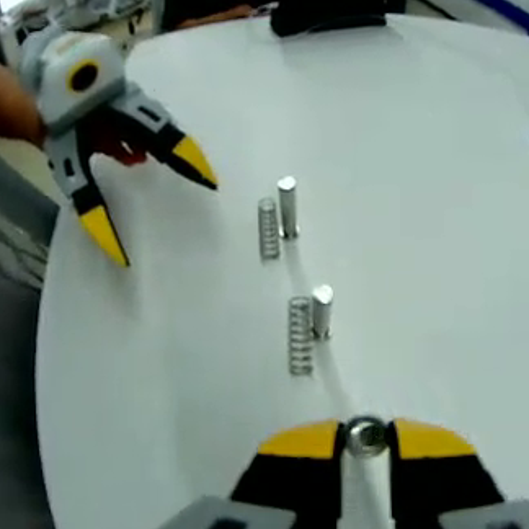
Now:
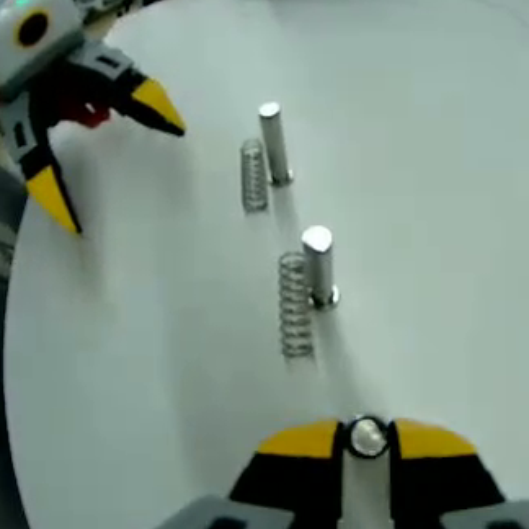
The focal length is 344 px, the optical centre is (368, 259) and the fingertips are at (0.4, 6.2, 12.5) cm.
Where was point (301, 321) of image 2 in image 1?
[304, 347]
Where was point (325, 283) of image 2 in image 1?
[324, 322]
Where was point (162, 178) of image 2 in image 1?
[191, 220]
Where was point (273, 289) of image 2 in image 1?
[283, 323]
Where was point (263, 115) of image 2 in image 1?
[282, 188]
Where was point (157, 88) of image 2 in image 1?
[194, 146]
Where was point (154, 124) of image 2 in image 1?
[190, 177]
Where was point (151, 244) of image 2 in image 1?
[183, 277]
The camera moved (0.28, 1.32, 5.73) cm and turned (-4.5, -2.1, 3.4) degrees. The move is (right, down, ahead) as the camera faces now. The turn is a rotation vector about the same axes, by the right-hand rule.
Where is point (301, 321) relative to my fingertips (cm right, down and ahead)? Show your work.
In image 1: (304, 347)
Lens distortion: small
Without the rotation = (304, 347) rotated by (4.5, 2.1, -3.4) degrees = (322, 321)
Parallax in x = 322 - 301 = 21 px
Pixels from centre = 322 - 368 = -46 px
Depth = (focal length × move right - pixels from centre × move ahead) / parallax = (344 × 0.28 - (-46) × 5.73) / 21 = (96.32 - (-263.58)) / 21 = 359.9 / 21 = 17.1 cm
Right of the camera = (x - centre x) × depth / focal length = (301 - 368) × 17.1 / 344 = -3.3 cm
Down from the camera = (y - centre y) × depth / focal length = (321 - 259) × 17.1 / 344 = 3.1 cm
Offset = (right, down, depth) - fingertips = (-3.3, 3.1, 17.1) - (0.4, 6.2, 12.5) = (-3.7, -3.1, 4.6) cm
Would the fingertips close on that exact spot? no
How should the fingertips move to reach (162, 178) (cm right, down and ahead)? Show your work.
In image 1: (191, 220)
Lens distortion: too large to triangulate
Estimated depth ≈ 21.1 cm
Right of the camera ≈ -14.8 cm
Down from the camera ≈ -5.8 cm
Offset = (right, down, depth) - fingertips = (-14.8, -5.8, 21.1) - (0.4, 6.2, 12.5) = (-15.2, -12.0, 8.6) cm
Would the fingertips close on that exact spot? no
